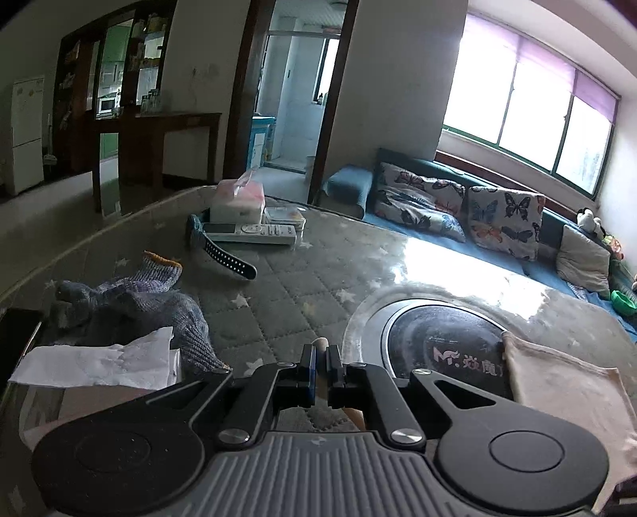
Question: Depth reading at the spot at pixel <426, 230> in m? A rough figure will do. Just the number.
Answer: 1.6

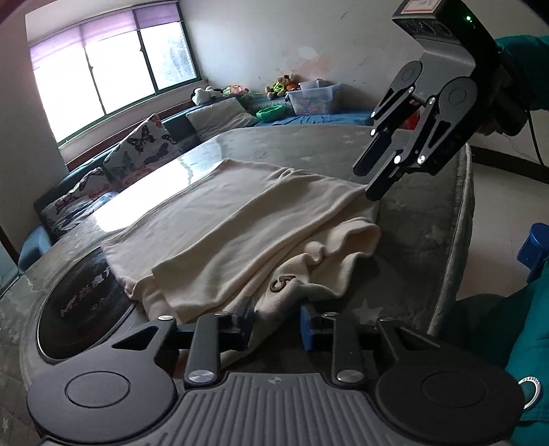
Question: Depth reading at the spot at pixel <387, 253> in m? A rough figure will do. Just the number.
Answer: 0.2

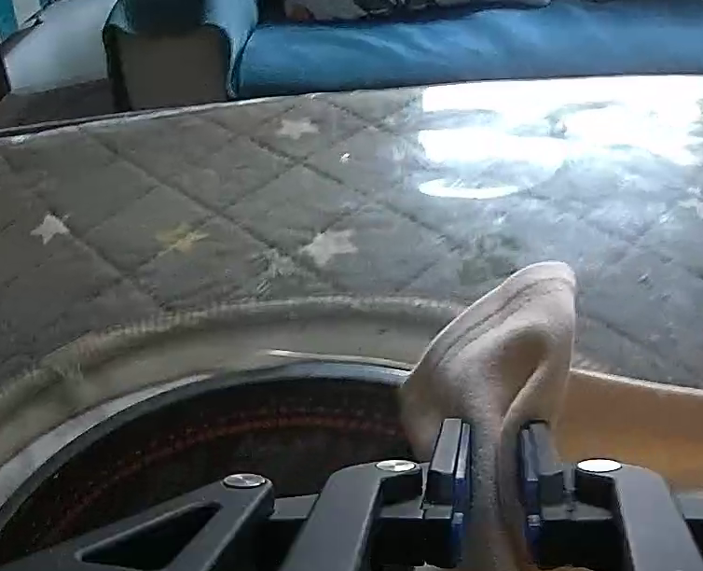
Question: Depth reading at the spot at pixel <210, 466> in m? A rough figure will do. Just the number.
Answer: 0.2

